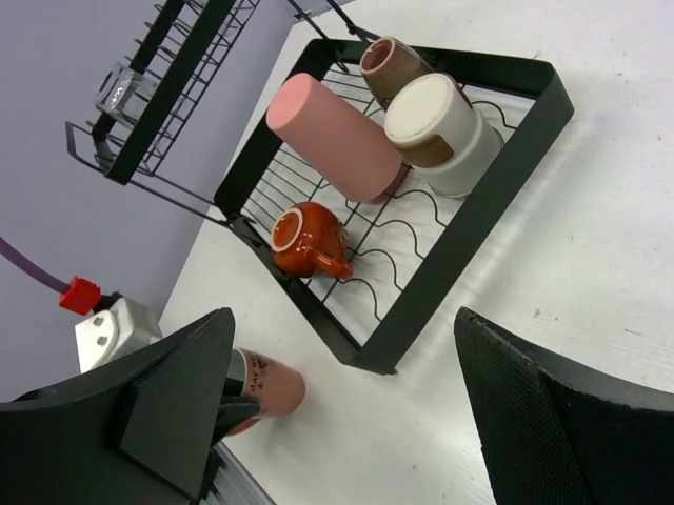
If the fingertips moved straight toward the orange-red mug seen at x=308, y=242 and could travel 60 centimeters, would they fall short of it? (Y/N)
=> N.
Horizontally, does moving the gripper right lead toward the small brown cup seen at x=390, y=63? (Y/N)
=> Y.
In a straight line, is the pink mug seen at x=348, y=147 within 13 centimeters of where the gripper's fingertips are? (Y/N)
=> N.
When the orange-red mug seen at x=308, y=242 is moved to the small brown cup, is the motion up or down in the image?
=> Up.
